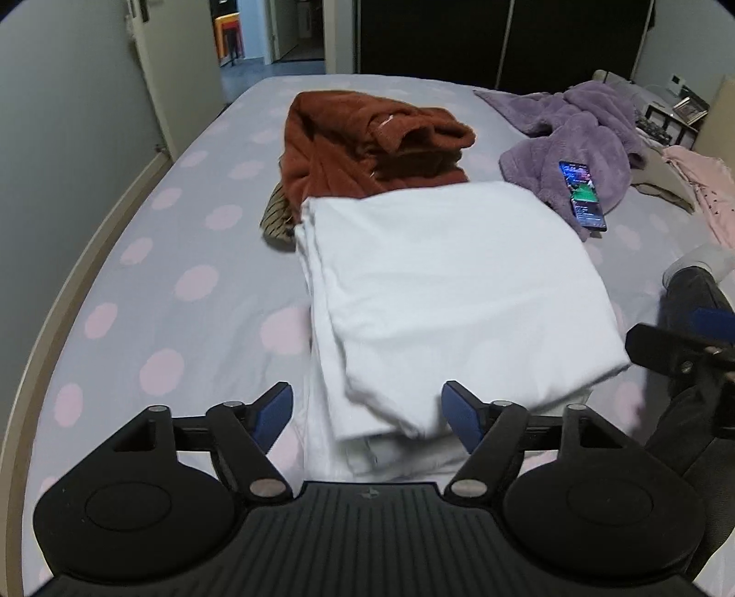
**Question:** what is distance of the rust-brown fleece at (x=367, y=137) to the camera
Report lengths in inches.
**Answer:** 16.0 inches

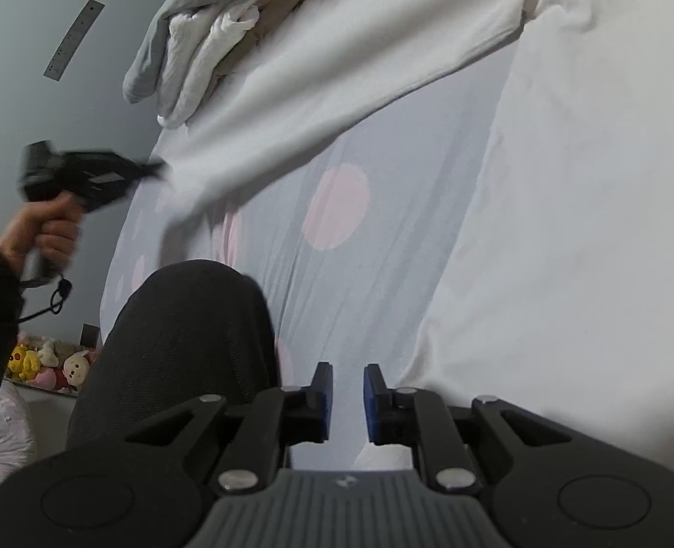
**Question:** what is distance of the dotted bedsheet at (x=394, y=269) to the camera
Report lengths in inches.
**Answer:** 8.7 inches

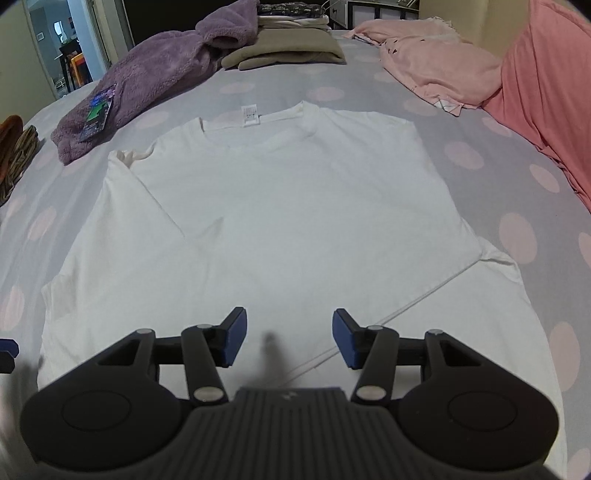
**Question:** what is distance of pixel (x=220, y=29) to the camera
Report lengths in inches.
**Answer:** 17.8 inches

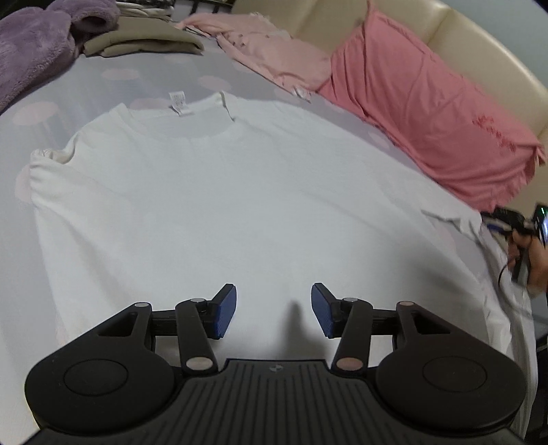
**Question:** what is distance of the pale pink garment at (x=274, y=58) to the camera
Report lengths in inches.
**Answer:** 19.9 inches

